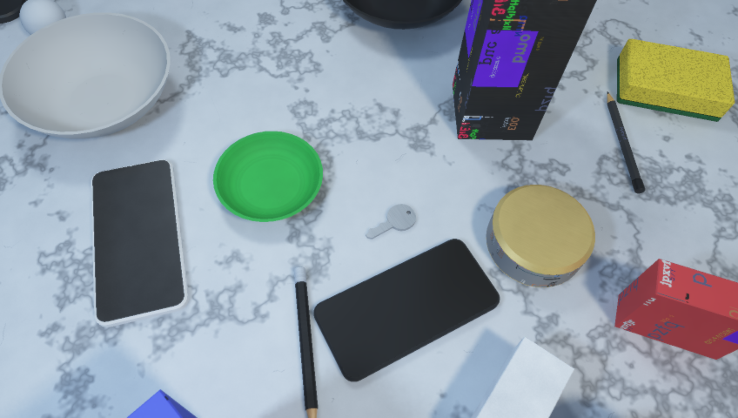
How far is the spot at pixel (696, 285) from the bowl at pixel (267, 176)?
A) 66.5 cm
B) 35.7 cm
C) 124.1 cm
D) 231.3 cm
B
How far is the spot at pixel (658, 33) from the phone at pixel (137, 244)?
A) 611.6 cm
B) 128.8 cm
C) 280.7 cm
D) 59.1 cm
D
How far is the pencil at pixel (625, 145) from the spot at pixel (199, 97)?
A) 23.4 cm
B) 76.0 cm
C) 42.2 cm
C
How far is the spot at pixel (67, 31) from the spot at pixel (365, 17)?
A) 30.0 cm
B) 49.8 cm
A
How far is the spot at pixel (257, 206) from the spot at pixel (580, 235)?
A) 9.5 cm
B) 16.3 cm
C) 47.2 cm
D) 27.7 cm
D
